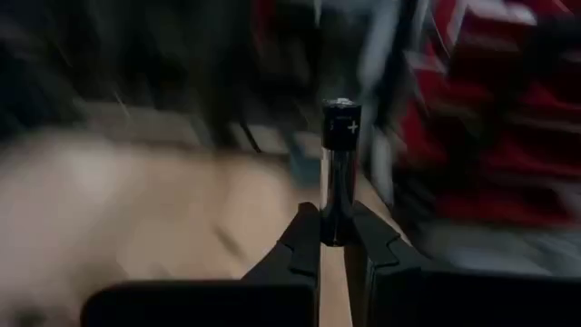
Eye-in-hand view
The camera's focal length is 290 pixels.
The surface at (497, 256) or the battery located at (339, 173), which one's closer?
The battery located at (339, 173).
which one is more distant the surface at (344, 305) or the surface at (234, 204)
The surface at (234, 204).
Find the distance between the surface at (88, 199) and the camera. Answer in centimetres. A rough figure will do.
46 cm.
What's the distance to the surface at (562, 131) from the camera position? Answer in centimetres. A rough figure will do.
156 cm.
